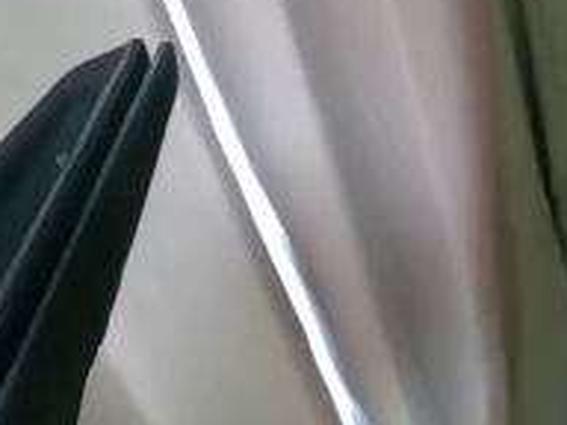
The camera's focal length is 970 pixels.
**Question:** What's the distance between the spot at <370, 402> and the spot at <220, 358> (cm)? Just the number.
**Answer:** 9.7

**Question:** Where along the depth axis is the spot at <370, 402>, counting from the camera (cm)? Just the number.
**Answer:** 58.1

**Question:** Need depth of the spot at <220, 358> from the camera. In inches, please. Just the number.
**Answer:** 21.7

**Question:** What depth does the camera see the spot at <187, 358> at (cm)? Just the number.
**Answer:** 55.5

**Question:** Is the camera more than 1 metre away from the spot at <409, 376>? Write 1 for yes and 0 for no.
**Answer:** 0

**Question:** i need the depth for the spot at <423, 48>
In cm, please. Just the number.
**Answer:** 48.2

